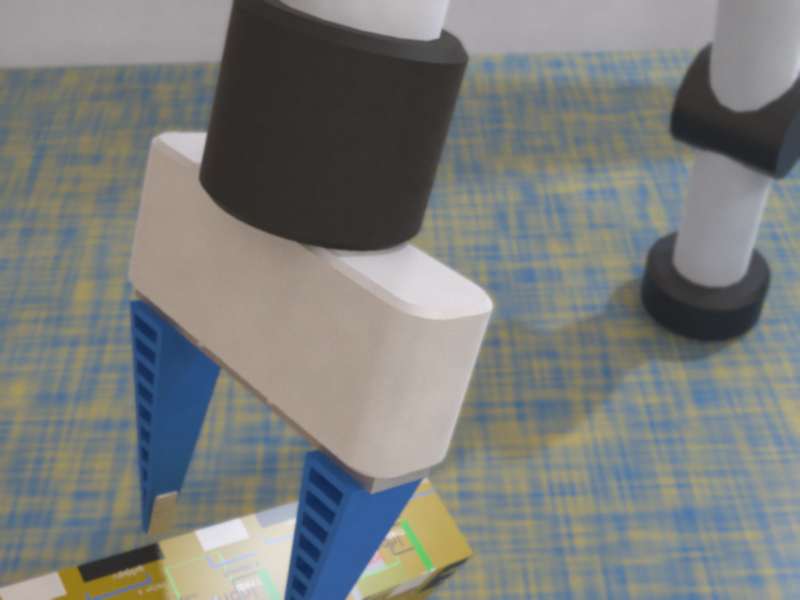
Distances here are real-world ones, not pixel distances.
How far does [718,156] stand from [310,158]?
1.284 ft

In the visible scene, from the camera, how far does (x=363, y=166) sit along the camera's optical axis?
26.7 cm

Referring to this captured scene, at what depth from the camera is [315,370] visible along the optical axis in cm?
28.0

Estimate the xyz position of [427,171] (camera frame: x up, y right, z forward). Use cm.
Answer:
(3.3, 0.7, 28.2)

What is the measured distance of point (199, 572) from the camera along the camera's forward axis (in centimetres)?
32.2

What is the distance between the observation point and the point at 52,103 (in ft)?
2.87

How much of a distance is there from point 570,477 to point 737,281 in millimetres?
167

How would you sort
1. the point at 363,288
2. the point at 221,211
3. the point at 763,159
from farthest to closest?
the point at 763,159 > the point at 221,211 > the point at 363,288

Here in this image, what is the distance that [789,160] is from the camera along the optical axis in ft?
1.94

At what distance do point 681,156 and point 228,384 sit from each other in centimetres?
38.5

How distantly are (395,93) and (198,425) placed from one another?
0.500ft

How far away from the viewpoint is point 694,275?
2.156ft

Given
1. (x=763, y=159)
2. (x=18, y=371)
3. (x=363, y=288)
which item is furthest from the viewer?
(x=18, y=371)

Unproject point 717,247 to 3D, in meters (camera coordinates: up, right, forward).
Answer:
(0.031, 0.185, 0.637)

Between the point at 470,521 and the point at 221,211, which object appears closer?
the point at 221,211

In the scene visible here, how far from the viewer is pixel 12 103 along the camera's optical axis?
0.87 meters

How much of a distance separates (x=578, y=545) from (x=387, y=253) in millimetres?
329

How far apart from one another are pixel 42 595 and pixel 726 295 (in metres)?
0.47

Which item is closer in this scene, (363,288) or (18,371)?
(363,288)

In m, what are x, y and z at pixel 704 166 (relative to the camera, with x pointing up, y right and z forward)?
(0.075, 0.170, 0.611)

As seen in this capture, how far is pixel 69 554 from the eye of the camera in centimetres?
56.6

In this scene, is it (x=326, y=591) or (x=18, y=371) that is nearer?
(x=326, y=591)

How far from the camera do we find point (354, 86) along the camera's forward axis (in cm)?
25.7
